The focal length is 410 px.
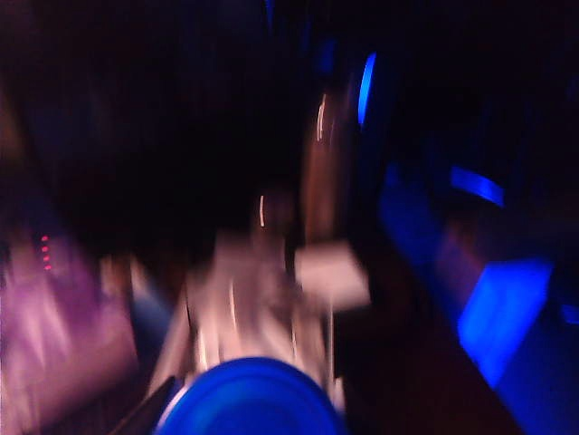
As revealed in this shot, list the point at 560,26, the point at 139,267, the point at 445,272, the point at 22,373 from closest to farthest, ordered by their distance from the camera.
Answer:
the point at 22,373, the point at 139,267, the point at 445,272, the point at 560,26

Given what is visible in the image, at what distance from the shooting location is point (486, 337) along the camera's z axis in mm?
629

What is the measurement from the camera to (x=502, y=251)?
1.870 feet

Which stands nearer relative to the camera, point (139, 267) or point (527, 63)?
point (139, 267)

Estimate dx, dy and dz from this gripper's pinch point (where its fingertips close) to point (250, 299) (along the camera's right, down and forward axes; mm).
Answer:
(-39, 45, 327)

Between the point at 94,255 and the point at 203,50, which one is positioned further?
the point at 203,50

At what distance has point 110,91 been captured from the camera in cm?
75.9

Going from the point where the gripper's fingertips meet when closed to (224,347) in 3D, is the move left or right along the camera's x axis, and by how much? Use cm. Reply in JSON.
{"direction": "left", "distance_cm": 5.8}

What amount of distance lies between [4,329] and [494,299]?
577mm

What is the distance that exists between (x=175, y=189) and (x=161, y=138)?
0.543 ft

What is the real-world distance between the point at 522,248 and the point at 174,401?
59.8 centimetres

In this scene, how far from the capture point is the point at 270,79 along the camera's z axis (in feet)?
2.61

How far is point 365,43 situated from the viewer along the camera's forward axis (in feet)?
2.50

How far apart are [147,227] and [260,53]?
403 millimetres

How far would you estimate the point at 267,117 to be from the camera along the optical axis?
820mm

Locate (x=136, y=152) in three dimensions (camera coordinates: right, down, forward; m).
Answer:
(-0.291, -0.119, 0.745)

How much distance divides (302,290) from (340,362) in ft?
0.33

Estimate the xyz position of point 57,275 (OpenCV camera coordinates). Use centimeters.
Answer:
(-24.4, 5.8, 42.0)

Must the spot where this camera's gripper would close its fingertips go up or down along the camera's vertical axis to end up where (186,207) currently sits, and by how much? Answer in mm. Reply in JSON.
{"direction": "up", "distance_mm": 54}

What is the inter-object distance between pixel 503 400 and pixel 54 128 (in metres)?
0.79

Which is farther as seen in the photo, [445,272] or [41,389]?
[445,272]

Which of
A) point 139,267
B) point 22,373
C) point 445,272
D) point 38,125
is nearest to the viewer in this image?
point 22,373

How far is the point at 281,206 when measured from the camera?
560mm

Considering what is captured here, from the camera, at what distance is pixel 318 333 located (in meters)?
0.41

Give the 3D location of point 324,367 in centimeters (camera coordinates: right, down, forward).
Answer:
(2.5, 13.8, 38.3)

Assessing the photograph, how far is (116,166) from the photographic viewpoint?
0.71 m

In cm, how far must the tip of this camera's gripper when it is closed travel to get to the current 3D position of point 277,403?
1.6
